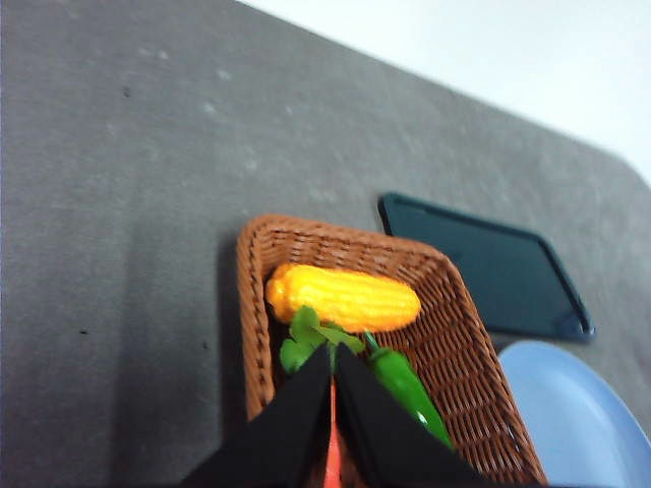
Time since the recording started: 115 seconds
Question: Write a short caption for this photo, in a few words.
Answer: Toy vegetables in a brown basket

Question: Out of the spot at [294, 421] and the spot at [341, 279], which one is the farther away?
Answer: The spot at [341, 279].

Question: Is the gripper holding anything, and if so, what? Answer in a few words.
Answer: Can't tell for sure.

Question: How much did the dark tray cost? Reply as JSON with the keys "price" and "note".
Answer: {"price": null, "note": "The photo doesn't show what the tray cost."}

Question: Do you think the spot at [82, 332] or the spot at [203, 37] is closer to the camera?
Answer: The spot at [82, 332].

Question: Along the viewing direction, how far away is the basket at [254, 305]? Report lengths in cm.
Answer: Approx. 27.7 centimetres.

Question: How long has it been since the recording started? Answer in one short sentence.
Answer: It has been 115 seconds since the recording started.

